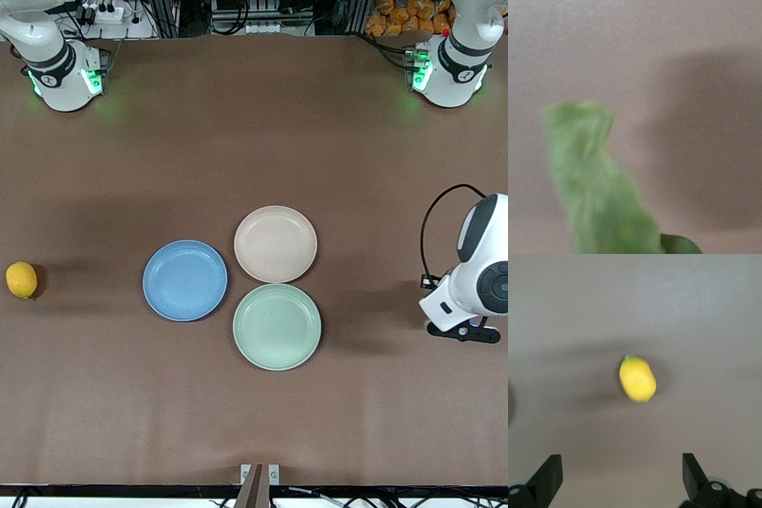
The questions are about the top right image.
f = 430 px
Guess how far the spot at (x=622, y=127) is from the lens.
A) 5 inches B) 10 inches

B

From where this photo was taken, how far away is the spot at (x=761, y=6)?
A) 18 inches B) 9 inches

B

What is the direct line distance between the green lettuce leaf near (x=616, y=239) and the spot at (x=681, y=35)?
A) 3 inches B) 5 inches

B

